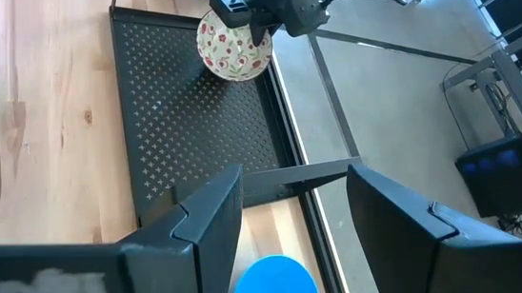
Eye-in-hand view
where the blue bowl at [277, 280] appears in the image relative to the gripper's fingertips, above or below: below
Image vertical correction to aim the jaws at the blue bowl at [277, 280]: down
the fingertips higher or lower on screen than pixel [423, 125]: lower
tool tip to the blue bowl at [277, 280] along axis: 20.0 centimetres
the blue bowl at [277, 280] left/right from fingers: 0.5 centimetres to the left
